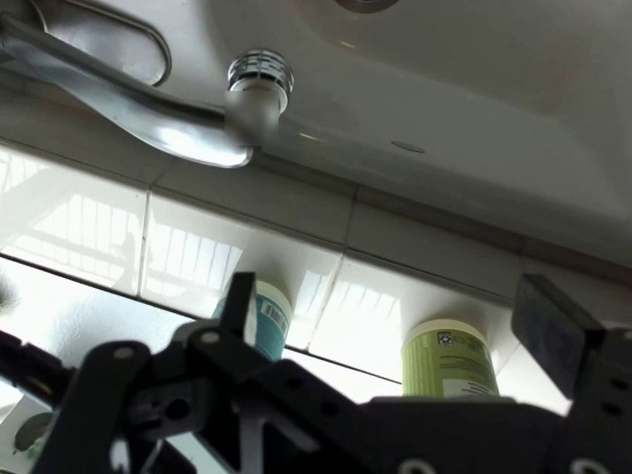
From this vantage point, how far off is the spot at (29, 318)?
44 centimeters
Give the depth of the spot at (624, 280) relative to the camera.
43 centimeters
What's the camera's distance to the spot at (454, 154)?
40 centimeters
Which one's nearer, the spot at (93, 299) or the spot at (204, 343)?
The spot at (204, 343)
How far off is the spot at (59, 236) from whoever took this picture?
39 centimeters
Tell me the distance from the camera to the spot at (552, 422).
9 centimeters
